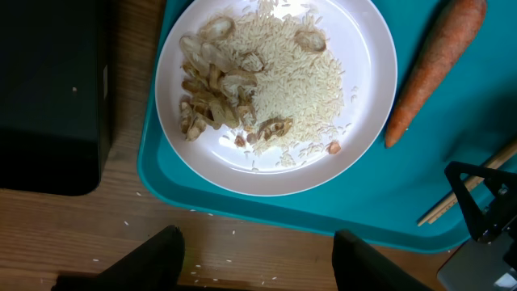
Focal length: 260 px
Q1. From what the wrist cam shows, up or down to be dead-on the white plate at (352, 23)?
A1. In the picture, up.

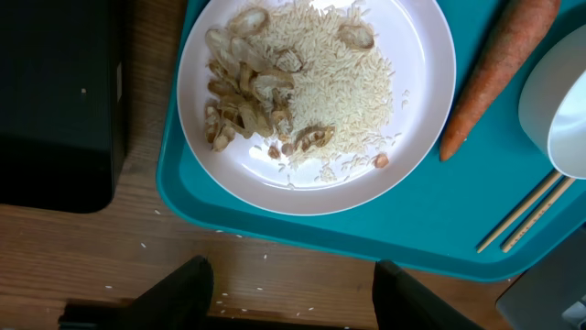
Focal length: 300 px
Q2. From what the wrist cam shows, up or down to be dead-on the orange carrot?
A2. In the picture, up.

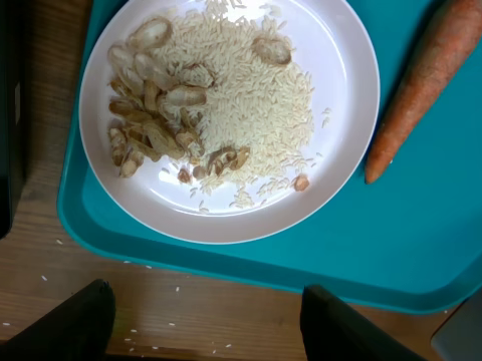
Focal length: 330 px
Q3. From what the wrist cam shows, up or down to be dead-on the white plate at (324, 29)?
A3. In the picture, up.

